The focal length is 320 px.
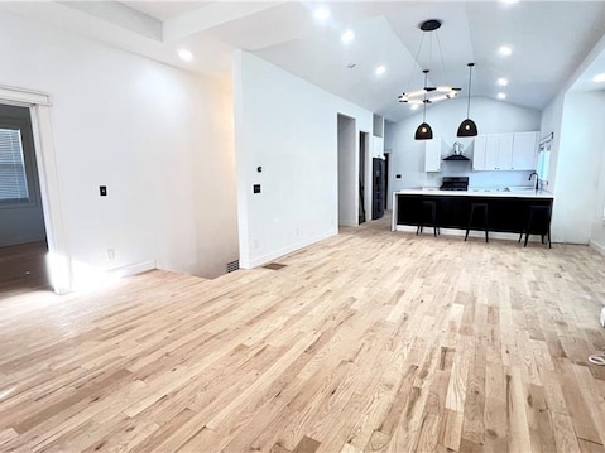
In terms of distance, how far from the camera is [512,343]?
2402mm

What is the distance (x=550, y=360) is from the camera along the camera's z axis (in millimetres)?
2180

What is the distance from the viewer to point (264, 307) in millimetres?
3125

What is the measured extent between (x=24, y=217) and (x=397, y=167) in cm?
978

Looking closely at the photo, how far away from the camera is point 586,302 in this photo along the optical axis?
317 centimetres

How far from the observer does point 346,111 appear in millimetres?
7137

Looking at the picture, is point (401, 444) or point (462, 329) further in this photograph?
point (462, 329)

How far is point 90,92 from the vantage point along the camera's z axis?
11.8 feet

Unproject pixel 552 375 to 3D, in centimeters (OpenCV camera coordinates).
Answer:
(160, 95, 201)

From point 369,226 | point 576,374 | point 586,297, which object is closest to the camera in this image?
point 576,374

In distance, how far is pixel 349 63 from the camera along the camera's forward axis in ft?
17.5

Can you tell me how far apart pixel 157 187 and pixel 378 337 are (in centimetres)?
353

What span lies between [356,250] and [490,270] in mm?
2016

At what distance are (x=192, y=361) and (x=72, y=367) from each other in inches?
32.0

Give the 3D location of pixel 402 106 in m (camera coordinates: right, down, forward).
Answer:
(2.74, -3.29, 8.64)

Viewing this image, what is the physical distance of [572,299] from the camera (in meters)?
3.25

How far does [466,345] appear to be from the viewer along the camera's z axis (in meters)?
2.40

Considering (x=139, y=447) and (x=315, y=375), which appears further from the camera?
(x=315, y=375)

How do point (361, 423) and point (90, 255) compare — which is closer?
point (361, 423)

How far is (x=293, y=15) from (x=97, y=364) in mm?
3437

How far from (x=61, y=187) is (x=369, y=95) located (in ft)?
20.0

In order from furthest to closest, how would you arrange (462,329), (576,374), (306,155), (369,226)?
1. (369,226)
2. (306,155)
3. (462,329)
4. (576,374)

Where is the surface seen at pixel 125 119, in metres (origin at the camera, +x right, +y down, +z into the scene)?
(-2.21, -1.35, 3.95)
